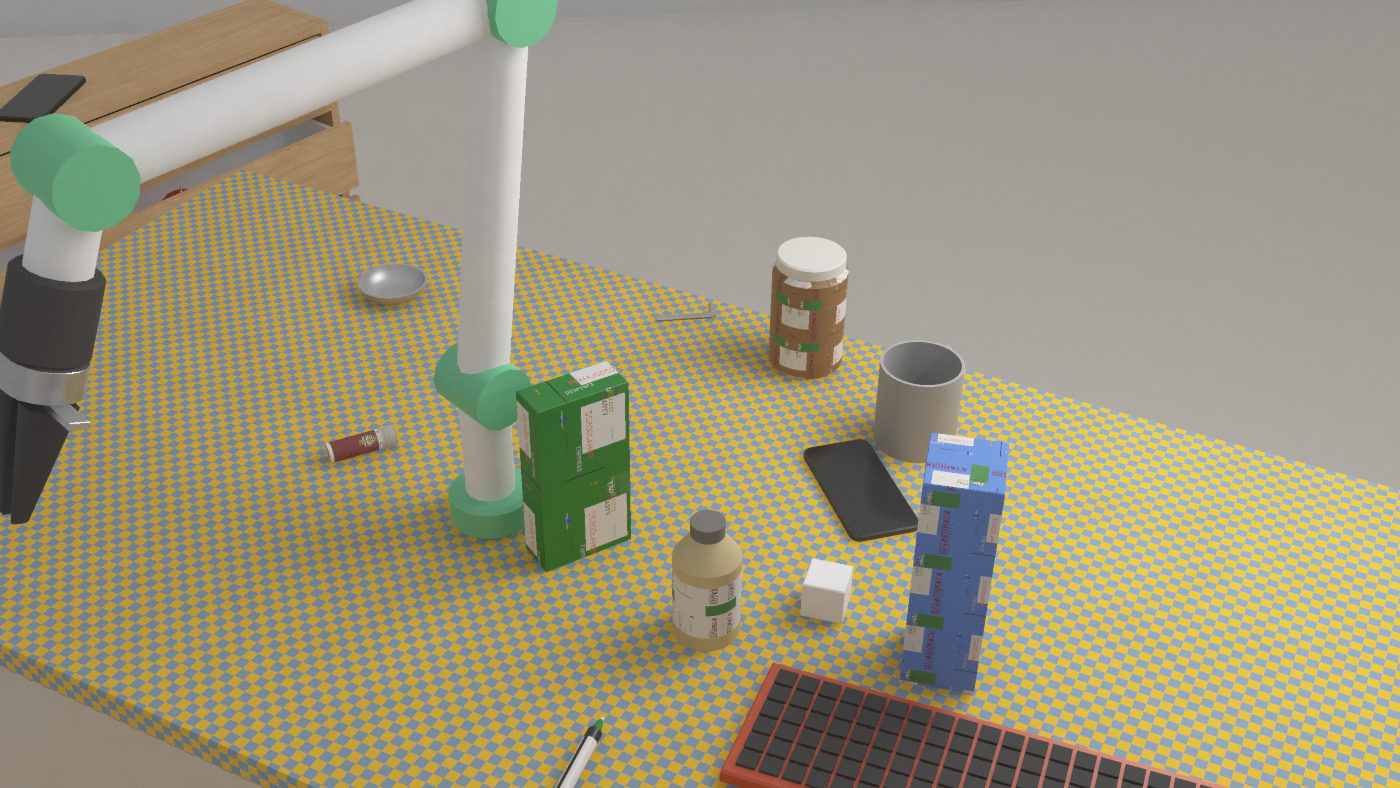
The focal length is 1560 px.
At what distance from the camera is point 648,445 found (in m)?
1.59

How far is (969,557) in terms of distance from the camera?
48.22 inches

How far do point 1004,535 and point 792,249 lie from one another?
0.38m

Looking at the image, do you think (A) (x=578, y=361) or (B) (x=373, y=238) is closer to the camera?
(A) (x=578, y=361)

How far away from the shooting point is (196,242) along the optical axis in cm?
192.1

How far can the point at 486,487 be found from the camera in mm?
1444

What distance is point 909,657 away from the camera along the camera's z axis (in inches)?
51.05

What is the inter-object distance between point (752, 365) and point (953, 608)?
51.8cm

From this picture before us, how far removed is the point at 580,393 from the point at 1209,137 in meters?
2.77

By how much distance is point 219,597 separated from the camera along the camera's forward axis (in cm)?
139.2

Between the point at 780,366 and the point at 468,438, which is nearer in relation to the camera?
the point at 468,438

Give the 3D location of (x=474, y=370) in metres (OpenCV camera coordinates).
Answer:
(-0.198, -0.021, 1.374)

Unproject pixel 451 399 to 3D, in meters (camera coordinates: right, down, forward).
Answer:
(-0.223, 0.005, 1.399)

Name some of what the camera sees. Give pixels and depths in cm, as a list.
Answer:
- jar [808,307]: 163.1 cm
- hex key [689,316]: 178.4 cm

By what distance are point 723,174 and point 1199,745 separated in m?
2.41

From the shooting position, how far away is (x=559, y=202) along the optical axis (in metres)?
3.40

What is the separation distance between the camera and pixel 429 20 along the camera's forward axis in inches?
46.24

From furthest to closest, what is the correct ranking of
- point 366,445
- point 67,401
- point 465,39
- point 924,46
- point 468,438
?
point 924,46
point 366,445
point 468,438
point 465,39
point 67,401
